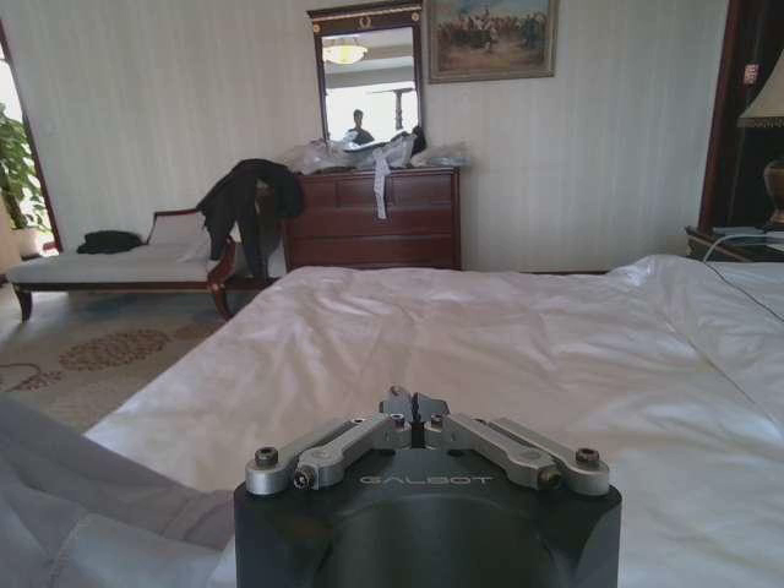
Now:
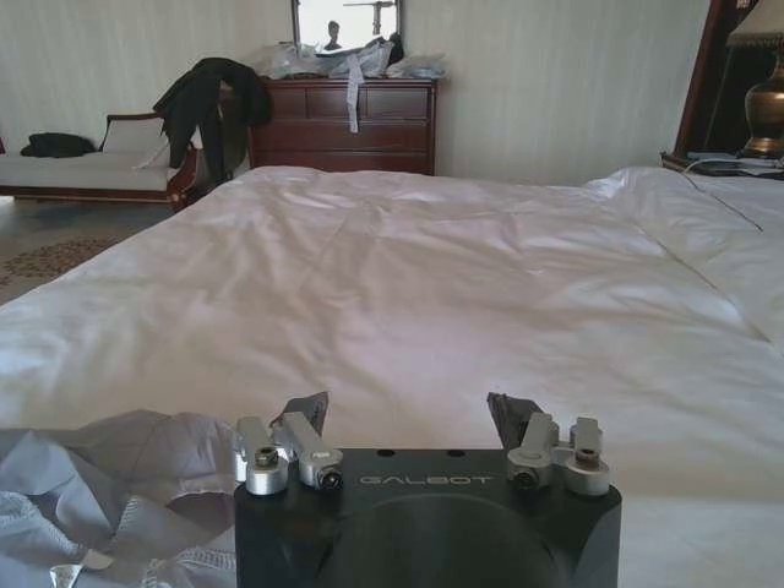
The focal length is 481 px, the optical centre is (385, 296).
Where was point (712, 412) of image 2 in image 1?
[764, 564]
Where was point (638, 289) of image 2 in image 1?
[674, 407]
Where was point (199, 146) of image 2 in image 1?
[237, 239]
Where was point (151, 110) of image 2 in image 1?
[193, 207]
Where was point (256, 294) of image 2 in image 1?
[304, 425]
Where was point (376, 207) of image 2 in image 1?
[409, 313]
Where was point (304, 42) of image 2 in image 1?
[332, 136]
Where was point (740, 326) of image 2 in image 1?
[780, 446]
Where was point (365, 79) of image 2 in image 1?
[391, 169]
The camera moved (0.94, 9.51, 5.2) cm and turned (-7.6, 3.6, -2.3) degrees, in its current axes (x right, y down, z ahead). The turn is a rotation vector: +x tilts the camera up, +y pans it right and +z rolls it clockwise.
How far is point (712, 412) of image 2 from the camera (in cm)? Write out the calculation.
Match in image 1: (764, 564)
Lens distortion: small
With the camera's turn undone = (764, 564) rotated by (7.6, -3.6, 2.3) degrees = (688, 489)
Disparity in y = 489 - 412 = 77 px
Pixels from centre = 489 - 296 = 193 px
Depth = (focal length · move down - pixels from centre · move ahead) / disparity = (481 · 9.51 - 193 · 5.2) / 77 = (4574.31 - 1003.6) / 77 = 3570.71 / 77 = 46.4 cm
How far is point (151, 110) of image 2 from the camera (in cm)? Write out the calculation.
Match in image 1: (193, 207)
Lens distortion: small
With the camera's turn undone = (193, 207) rotated by (7.6, -3.6, 2.3) degrees = (155, 126)
Disparity in y = 126 - 110 = 16 px
Pixels from centre = 126 - 296 = -170 px
Depth = (focal length · move down - pixels from centre · move ahead) / disparity = (481 · 9.51 - (-170) · 5.2) / 16 = (4574.31 - (-884)) / 16 = 5458.31 / 16 = 341.1 cm
